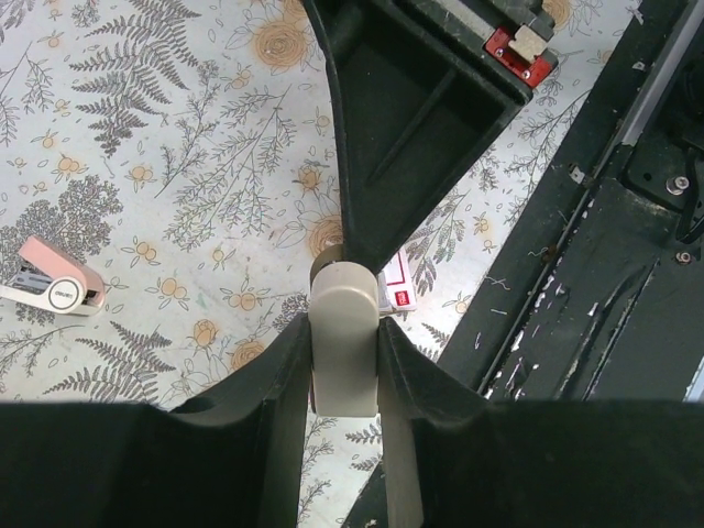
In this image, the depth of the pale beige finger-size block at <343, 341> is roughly 0.13 metres.
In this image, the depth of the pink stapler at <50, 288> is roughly 0.29 metres.
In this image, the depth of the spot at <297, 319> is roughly 0.14 metres.
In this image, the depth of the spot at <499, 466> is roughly 0.04 metres.
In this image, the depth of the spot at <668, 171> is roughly 0.32 metres.
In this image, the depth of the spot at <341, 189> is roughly 0.16 metres.
